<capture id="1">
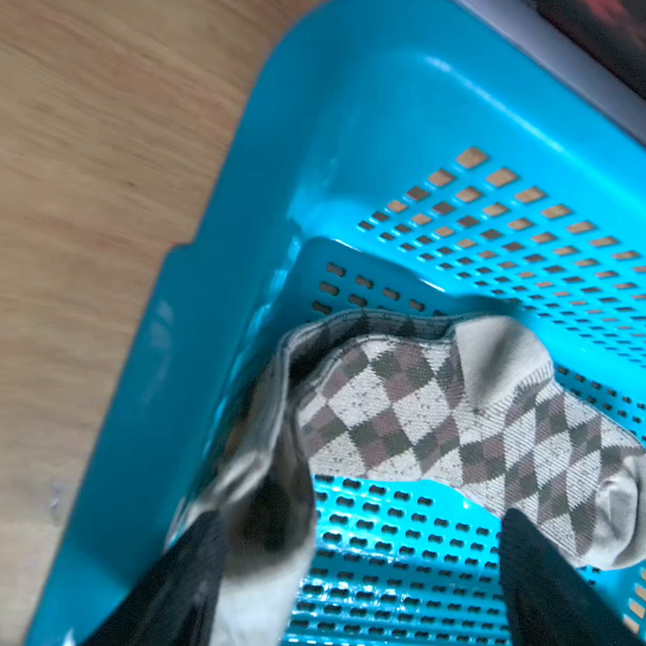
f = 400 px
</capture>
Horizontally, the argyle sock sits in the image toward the right.
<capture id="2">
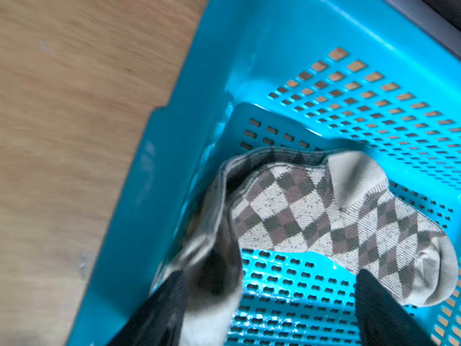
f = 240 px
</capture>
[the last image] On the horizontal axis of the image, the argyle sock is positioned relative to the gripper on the right.
